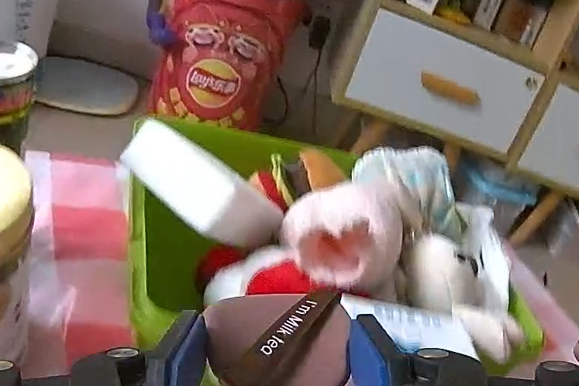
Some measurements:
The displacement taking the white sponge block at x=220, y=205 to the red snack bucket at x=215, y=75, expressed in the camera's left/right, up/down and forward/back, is 9.4 centimeters to the left, 23.2 centimeters up and 79.7 centimeters forward.
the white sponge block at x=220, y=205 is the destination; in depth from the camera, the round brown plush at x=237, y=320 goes farther
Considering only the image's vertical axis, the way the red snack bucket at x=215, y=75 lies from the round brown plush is up.
